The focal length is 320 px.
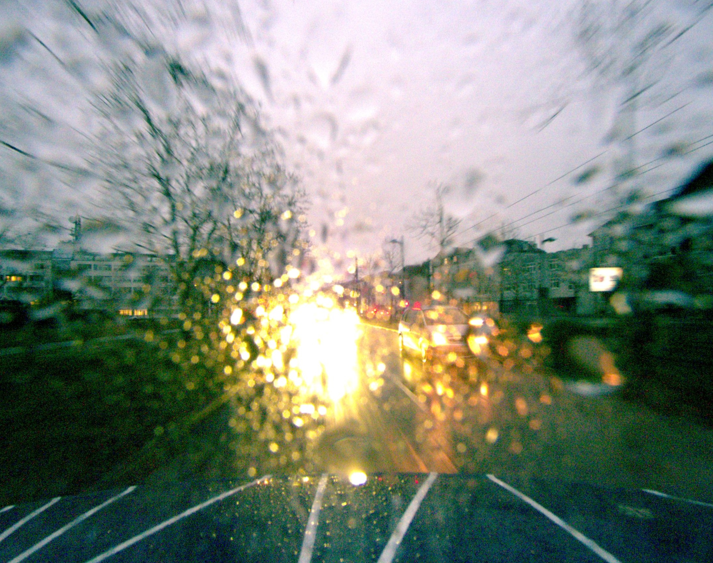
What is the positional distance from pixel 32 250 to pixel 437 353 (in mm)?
43534

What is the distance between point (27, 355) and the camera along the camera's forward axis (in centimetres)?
1050

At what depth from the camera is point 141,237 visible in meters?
9.17

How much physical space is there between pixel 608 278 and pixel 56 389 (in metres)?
45.7

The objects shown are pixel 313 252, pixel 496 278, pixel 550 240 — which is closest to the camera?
pixel 550 240

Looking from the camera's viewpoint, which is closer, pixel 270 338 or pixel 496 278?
pixel 270 338

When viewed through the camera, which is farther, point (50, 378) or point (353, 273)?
point (353, 273)

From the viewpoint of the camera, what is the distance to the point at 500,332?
753 inches

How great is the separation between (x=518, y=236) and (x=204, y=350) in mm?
26770

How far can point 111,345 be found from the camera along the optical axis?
1385cm

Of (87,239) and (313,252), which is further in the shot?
(313,252)

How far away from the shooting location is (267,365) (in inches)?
368

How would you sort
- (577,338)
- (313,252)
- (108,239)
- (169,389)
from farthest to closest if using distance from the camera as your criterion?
(313,252) > (577,338) > (108,239) > (169,389)

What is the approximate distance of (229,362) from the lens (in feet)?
29.7

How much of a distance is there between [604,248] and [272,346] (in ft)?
198

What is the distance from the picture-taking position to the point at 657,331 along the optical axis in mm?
16841

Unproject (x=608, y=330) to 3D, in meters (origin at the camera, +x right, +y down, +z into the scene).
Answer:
(13.58, 2.72, 18.75)

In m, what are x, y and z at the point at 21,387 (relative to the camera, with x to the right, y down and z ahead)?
(-7.23, 2.25, 6.09)

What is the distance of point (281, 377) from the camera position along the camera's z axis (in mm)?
7915

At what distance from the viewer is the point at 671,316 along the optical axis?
3109cm

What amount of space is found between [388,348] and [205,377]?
7.44 m

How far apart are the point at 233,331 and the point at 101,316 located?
132 feet

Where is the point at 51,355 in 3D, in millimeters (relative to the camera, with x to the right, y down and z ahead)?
(-11400, 2699, 10738)
